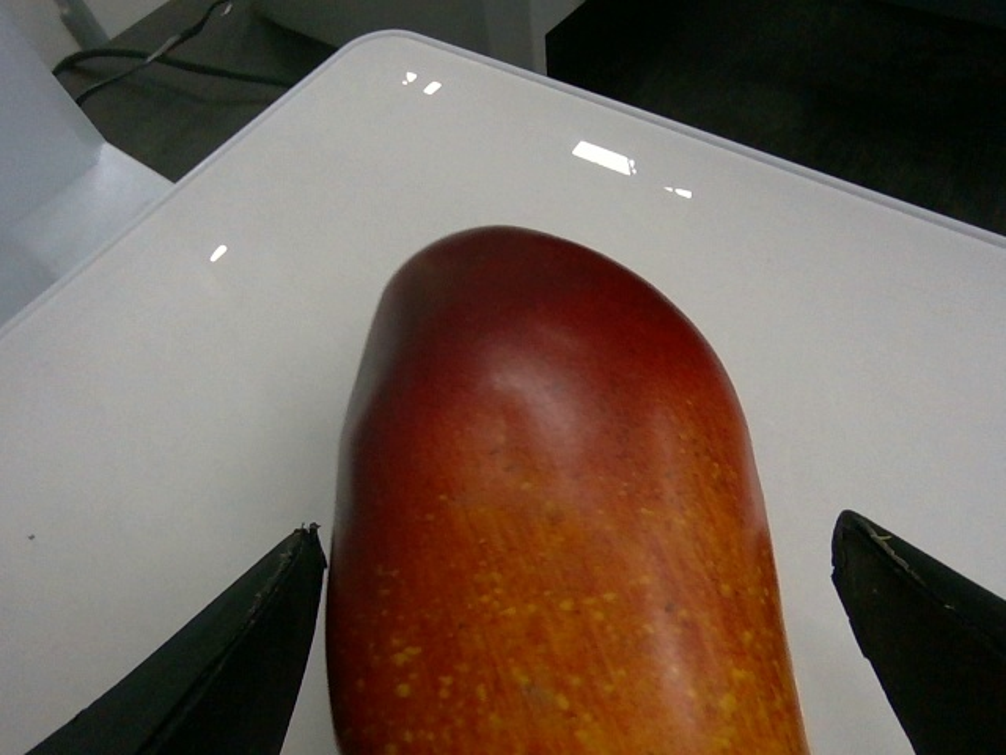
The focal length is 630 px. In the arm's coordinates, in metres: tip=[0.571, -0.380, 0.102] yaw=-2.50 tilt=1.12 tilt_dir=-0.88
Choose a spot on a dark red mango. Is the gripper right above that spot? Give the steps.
Dark red mango: pixel (549, 519)
Going straight down, the gripper lands at: (574, 532)
Gap right in the picture ~ -0.001 m
Gap up in the picture ~ -0.010 m (measured parallel to the ground, though from here the point appears above the landing spot)
Picture right, in the arm's axes = (cos(yaw), sin(yaw)) = (cos(-2.50), sin(-2.50)) = (-0.801, -0.598)
Picture up, in the arm's axes = (-sin(yaw), cos(yaw)) = (0.598, -0.801)
Move = gap right * picture right + gap up * picture up = -0.001 * (-0.801, -0.598) + (-0.010) * (0.598, -0.801) = (-0.005, 0.009) m
New position = tip + move = (0.571, -0.380) + (-0.005, 0.009) = (0.566, -0.371) m
Length of the move = sqrt((-0.005)**2 + 0.009**2) = 0.010 m
Lined up (within 0.02 m)? 0.010 < 0.02, so yes
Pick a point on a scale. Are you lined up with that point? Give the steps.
Scale: pixel (189, 392)
Going straight down, the gripper lands at: (574, 532)
Gap right in the picture ~ -0.105 m
Gap up in the picture ~ 0.061 m
Picture right, in the arm's axes = (cos(yaw), sin(yaw)) = (cos(-2.50), sin(-2.50)) = (-0.801, -0.598)
Picture up, in the arm's axes = (-sin(yaw), cos(yaw)) = (0.598, -0.801)
Move = gap right * picture right + gap up * picture up = -0.105 * (-0.801, -0.598) + 0.061 * (0.598, -0.801) = (0.121, 0.014) m
New position = tip + move = (0.571, -0.380) + (0.121, 0.014) = (0.692, -0.366) m
Length of the move = sqrt(0.121**2 + 0.014**2) = 0.122 m
Lined up (within 0.02 m)? 0.122 >= 0.02, so no
